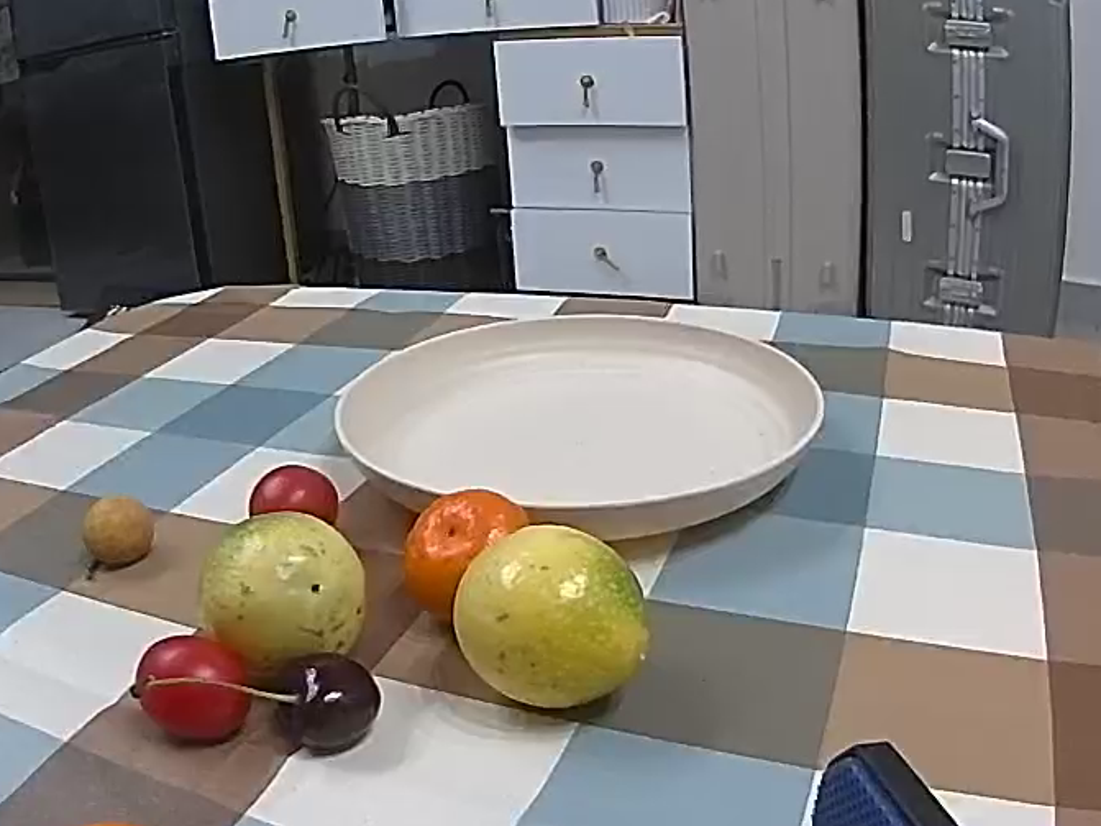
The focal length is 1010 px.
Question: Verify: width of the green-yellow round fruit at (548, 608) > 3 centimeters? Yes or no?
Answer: yes

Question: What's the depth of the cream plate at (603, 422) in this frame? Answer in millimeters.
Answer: 427

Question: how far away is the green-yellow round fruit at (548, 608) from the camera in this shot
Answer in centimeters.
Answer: 24.5

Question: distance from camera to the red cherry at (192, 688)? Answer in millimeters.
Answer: 257

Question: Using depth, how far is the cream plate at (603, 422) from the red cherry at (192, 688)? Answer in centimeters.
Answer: 23.5

